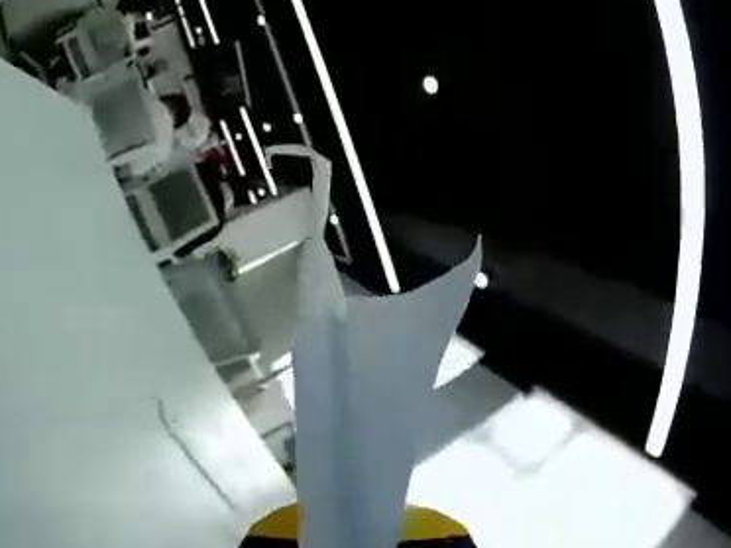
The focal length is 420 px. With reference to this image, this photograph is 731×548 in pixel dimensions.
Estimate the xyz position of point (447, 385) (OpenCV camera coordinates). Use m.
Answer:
(0.746, 1.005, 3.614)

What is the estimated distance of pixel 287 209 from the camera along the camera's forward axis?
237.88 inches

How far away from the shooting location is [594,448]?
99.90 inches

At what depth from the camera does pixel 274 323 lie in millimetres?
5549

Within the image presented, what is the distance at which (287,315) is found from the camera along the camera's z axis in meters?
5.67

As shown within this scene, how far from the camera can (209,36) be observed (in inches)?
243.14

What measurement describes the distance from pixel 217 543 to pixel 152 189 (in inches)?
90.07

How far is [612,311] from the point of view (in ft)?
8.03

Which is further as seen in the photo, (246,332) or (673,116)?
(673,116)

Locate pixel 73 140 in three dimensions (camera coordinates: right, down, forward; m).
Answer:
(-0.478, -0.233, 0.537)

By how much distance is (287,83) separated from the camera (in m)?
4.98

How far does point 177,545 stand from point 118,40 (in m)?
3.47

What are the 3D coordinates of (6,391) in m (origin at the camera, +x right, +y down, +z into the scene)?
(-0.194, 0.059, 0.154)

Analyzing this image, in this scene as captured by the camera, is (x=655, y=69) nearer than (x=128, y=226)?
No

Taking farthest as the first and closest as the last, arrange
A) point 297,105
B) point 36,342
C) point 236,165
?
1. point 236,165
2. point 297,105
3. point 36,342

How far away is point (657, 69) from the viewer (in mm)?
1548

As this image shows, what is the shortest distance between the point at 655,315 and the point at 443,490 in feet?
6.26

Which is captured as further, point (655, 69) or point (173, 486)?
point (655, 69)

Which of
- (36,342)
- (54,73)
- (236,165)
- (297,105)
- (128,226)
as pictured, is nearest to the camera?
(36,342)

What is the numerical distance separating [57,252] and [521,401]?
136.68 inches

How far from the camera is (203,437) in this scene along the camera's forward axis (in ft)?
1.77

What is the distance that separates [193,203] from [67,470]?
87.72 inches

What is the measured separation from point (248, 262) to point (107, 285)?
578.4 centimetres
